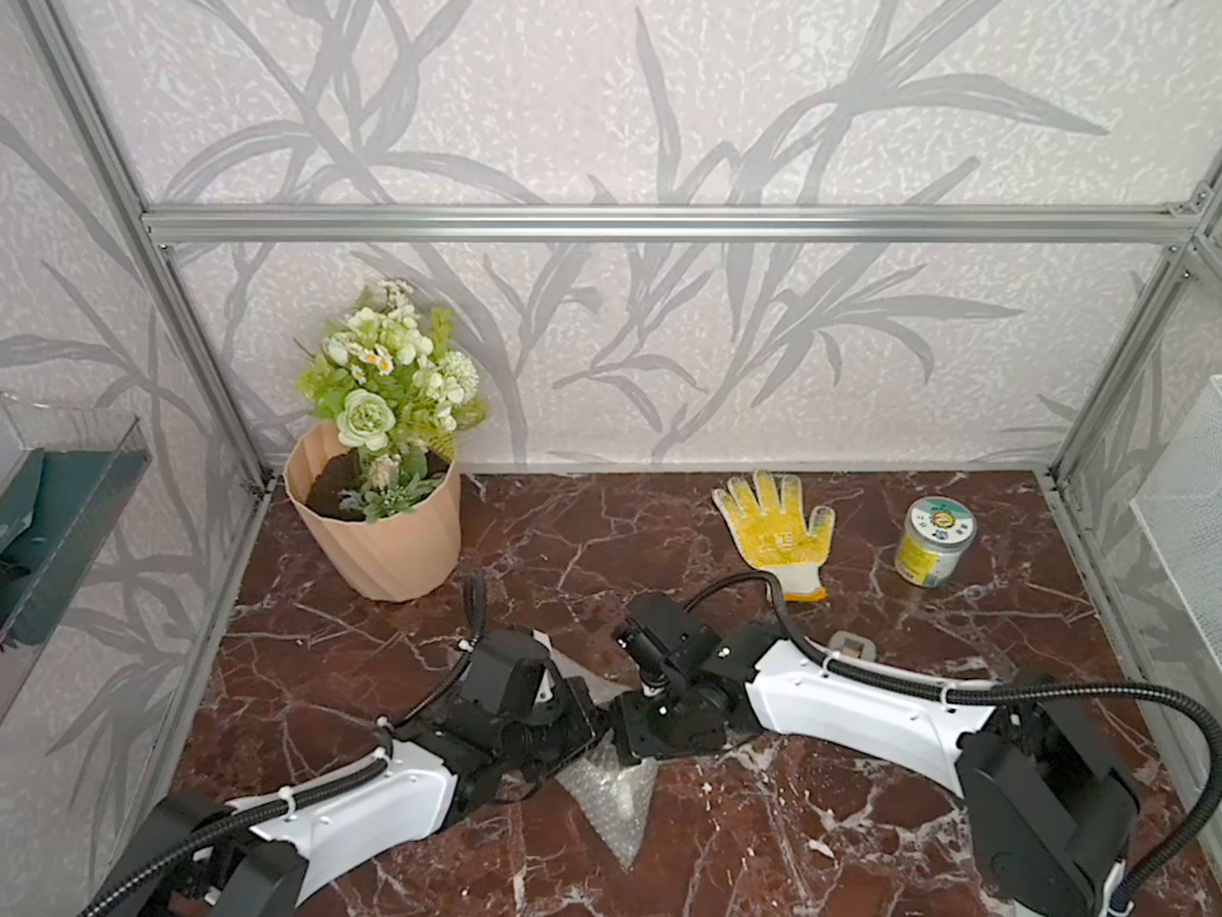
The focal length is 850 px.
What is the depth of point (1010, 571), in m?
1.120
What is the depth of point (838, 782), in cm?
93.1
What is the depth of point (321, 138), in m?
0.906
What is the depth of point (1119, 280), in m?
1.042
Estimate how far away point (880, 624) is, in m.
1.067
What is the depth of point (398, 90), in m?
0.873
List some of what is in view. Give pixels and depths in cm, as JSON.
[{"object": "dark green trowel", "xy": [44, 521], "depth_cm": 74.6}, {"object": "aluminium cage frame", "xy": [168, 230], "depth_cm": 94.9}, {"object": "green white artificial flowers", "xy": [387, 371], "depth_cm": 91.7}, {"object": "beige ribbed flower pot", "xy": [406, 558], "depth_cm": 98.3}]
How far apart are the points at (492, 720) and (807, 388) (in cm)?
69.8
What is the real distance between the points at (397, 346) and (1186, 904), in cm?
99.9
